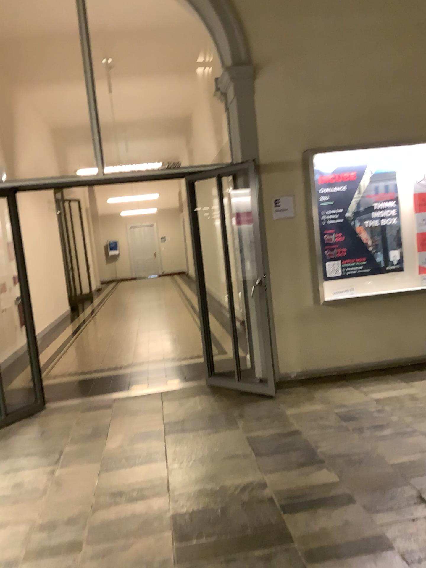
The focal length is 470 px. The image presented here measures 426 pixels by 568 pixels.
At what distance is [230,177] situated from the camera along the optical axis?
432 cm

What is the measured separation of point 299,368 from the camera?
475cm

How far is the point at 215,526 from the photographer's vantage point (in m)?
2.46

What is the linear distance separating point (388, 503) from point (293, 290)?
2.40m

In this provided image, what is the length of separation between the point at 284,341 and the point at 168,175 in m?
1.98

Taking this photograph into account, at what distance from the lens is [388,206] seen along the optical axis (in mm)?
4676

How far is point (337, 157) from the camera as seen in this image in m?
4.55

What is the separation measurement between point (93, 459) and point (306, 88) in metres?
3.76

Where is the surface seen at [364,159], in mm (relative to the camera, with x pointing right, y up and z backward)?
(1477, 1148, -4598)

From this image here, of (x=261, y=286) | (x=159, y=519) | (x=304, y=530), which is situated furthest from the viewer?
(x=261, y=286)

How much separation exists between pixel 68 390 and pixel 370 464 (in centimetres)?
313

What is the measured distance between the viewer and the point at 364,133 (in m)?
4.64

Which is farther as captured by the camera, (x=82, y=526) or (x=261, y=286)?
(x=261, y=286)

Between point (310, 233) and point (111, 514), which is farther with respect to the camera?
point (310, 233)

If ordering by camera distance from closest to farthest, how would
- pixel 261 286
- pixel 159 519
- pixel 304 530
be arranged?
pixel 304 530, pixel 159 519, pixel 261 286

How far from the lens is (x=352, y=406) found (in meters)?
3.90

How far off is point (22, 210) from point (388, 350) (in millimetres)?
3945

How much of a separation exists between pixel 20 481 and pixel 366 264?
355 cm

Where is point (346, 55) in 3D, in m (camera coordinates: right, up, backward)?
(1.29, 2.14, -4.55)

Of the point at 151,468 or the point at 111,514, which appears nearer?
the point at 111,514

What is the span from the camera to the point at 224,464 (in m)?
3.10

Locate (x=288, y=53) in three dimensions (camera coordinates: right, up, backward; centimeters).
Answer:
(73, 213, -449)

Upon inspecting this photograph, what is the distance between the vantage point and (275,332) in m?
4.67
